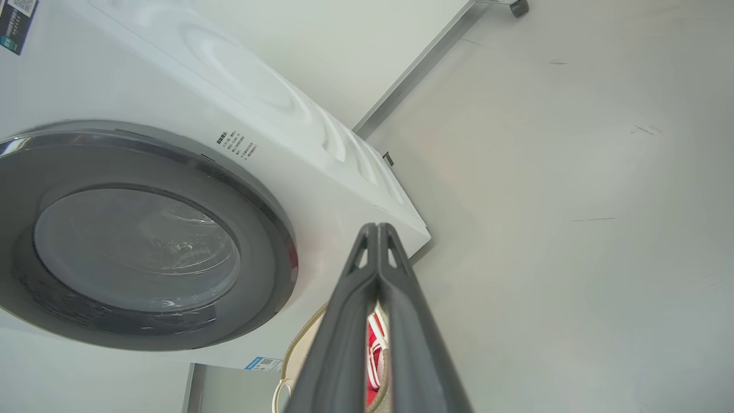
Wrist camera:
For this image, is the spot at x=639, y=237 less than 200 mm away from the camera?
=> no
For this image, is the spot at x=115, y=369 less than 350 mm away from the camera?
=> no
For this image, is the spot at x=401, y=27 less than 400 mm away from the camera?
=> no
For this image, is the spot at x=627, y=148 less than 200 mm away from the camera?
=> no
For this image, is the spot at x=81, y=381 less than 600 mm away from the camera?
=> no
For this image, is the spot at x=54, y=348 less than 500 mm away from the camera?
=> no
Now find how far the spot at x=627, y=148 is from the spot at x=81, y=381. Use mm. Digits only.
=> 1316
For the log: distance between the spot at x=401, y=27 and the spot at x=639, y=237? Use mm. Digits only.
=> 684
